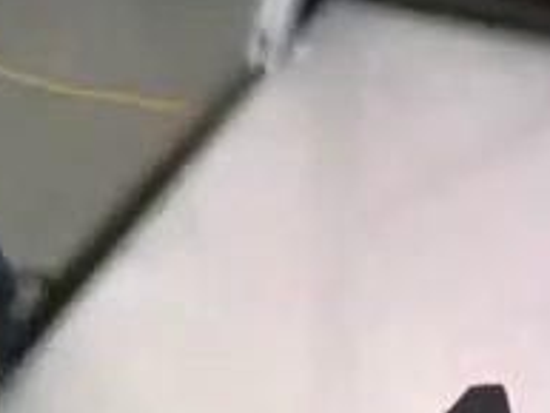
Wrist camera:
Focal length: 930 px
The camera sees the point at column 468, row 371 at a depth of 42.8 cm.
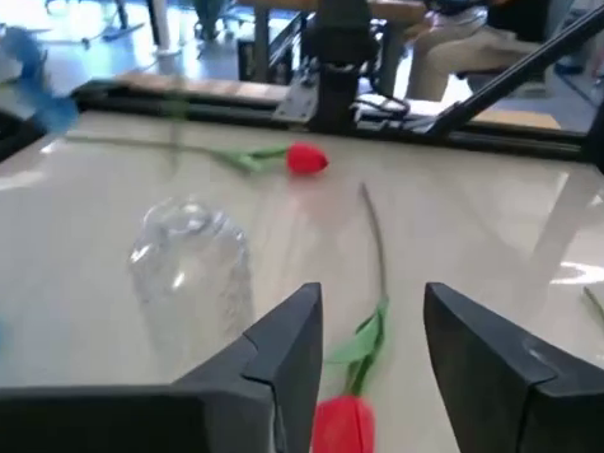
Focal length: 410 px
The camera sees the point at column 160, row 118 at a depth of 59.4 cm.
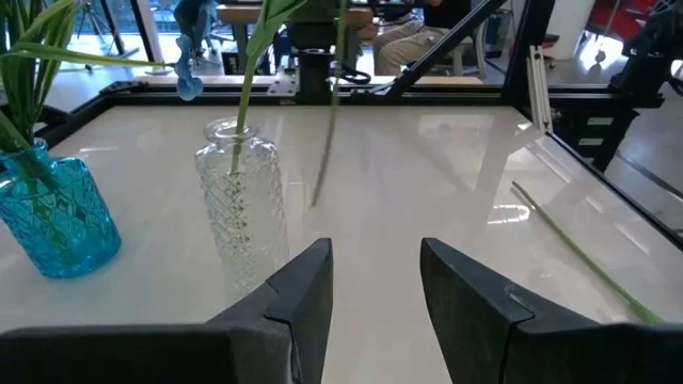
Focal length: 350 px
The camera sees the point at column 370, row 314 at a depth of 26.8 cm.
